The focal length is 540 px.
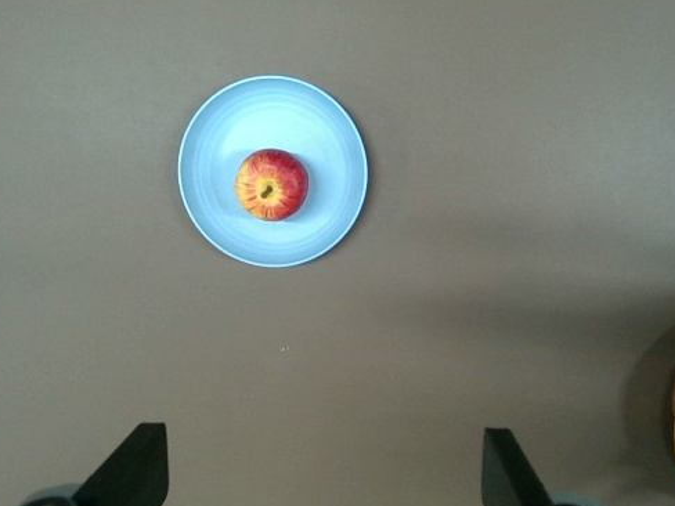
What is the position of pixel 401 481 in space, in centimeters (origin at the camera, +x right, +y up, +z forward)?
(7.8, -27.9, 64.6)

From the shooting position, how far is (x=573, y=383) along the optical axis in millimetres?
618

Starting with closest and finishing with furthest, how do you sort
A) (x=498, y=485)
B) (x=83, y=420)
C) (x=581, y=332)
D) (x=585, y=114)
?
(x=498, y=485)
(x=585, y=114)
(x=581, y=332)
(x=83, y=420)

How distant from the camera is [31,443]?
0.66 metres

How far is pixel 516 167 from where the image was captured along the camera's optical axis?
57.9 cm

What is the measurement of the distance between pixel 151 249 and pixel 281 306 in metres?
0.16

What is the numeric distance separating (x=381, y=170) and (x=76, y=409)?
45.7 cm

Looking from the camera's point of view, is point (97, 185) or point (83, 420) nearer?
point (97, 185)

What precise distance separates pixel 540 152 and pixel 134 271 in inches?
18.51

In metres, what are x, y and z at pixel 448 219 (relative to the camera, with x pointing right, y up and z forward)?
(0.124, 0.038, 0.591)

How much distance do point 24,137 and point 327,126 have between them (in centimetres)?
33.1

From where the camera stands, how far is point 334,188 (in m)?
0.58

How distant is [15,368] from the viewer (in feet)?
2.10

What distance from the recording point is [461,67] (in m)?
0.56

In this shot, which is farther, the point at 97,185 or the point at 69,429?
the point at 69,429

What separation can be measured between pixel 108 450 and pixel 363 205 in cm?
42.6

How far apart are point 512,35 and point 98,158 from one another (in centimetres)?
46.4

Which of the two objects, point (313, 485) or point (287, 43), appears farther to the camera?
point (313, 485)

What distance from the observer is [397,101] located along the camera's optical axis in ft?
1.88

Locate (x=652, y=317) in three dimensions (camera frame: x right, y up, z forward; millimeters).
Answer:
(364, -74, 601)

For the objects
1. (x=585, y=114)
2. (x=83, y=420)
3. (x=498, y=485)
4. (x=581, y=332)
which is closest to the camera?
(x=498, y=485)

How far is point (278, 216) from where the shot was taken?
21.22 inches

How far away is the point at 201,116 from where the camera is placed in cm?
56.3
